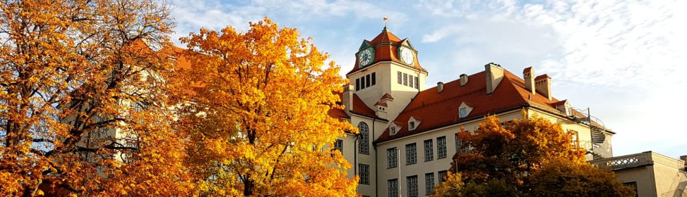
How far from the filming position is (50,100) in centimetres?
1755

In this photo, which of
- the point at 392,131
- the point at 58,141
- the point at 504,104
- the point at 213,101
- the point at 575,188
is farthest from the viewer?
the point at 392,131

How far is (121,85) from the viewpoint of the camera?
62.4ft

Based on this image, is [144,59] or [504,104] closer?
[144,59]

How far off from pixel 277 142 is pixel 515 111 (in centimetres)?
2411

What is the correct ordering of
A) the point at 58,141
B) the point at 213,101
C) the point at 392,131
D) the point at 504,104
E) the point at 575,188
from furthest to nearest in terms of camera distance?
the point at 392,131 > the point at 504,104 > the point at 575,188 > the point at 213,101 > the point at 58,141

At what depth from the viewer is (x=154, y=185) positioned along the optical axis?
18125 millimetres

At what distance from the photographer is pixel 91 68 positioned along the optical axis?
59.9ft

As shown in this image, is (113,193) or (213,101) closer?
(113,193)

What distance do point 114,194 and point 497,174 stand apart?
22.0 metres

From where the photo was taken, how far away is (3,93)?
16.2m

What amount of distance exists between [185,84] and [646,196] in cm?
2578

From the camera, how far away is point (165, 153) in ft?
60.9

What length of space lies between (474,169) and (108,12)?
21.1 metres

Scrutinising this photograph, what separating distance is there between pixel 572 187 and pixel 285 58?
15288 mm

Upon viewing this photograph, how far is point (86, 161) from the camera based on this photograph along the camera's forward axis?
1811 cm

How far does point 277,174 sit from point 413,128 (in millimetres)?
28465

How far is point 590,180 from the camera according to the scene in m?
31.2

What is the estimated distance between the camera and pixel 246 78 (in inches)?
962

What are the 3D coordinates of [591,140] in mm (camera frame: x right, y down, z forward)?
(16902, 2860, 46375)

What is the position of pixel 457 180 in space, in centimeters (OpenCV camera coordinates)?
(559, 403, 3322)

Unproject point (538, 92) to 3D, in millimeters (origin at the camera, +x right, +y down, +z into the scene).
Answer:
(13990, -444, 48812)
